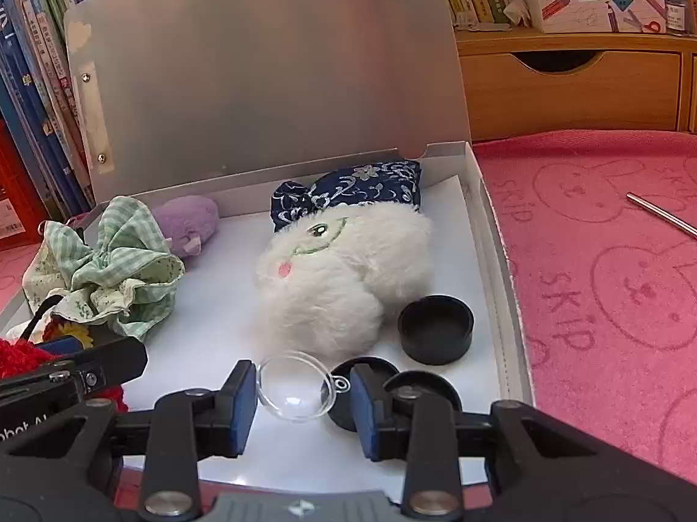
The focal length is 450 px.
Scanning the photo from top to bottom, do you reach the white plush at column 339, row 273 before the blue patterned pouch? no
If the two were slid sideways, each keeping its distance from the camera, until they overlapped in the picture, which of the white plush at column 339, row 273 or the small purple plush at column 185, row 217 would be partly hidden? the small purple plush
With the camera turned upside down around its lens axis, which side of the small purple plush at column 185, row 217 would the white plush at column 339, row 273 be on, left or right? left
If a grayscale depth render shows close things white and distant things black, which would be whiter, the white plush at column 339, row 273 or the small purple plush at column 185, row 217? the white plush
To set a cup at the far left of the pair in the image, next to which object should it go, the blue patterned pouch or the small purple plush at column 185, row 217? the small purple plush
